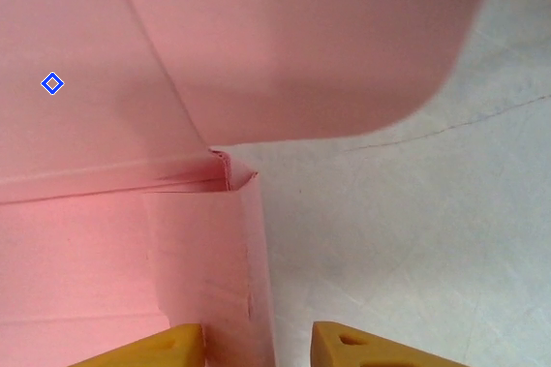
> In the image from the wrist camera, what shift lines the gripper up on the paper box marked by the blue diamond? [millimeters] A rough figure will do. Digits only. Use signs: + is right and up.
(-65, 53)
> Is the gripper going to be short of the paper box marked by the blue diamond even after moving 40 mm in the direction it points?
yes
